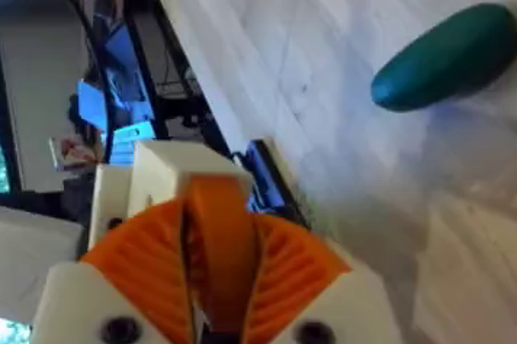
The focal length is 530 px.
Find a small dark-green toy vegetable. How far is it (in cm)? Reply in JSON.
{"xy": [449, 57], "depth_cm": 24.1}
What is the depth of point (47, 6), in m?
4.341
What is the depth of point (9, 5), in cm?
421.1
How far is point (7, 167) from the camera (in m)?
3.894
